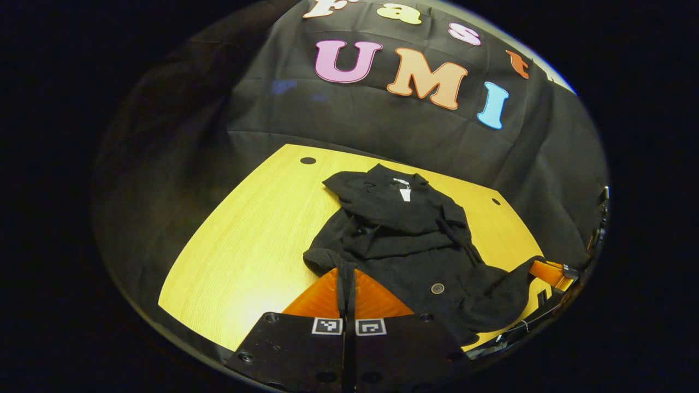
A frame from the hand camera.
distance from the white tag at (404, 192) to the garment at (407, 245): 20.2 cm
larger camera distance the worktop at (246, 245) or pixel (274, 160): Pixel (274, 160)
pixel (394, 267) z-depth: 25.8 cm
